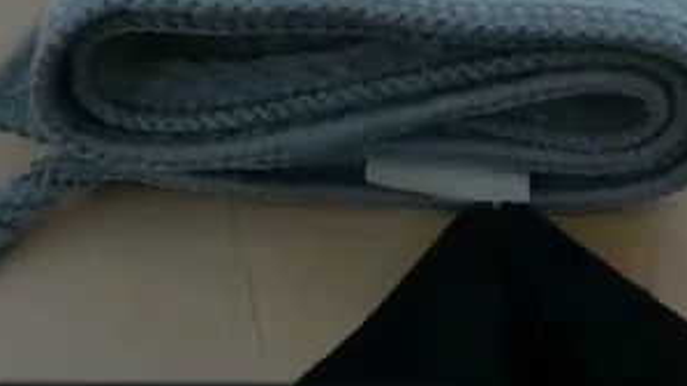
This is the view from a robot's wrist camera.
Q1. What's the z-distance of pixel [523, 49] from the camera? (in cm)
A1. 9.4

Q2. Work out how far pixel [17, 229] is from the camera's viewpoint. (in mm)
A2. 117

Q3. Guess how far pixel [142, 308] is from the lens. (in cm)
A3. 11.0

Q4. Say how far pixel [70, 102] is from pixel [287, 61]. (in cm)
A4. 3.0

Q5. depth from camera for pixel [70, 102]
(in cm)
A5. 10.6

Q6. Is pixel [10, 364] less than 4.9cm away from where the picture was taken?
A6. no

